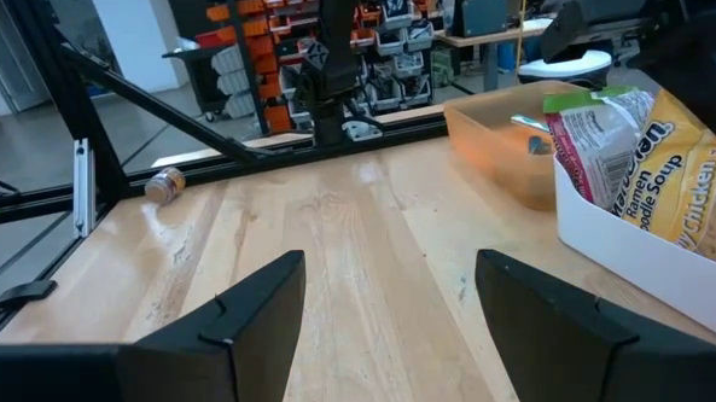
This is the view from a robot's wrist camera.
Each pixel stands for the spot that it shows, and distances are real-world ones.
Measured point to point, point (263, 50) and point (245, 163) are 77.0 inches apart.
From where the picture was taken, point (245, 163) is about 24.9 inches away.
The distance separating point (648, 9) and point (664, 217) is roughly 5.2 inches.
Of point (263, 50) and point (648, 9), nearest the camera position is point (648, 9).
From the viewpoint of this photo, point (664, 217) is 10.3 inches away.
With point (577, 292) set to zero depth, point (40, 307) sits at 12.7 inches.
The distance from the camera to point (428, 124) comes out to 25.8 inches.
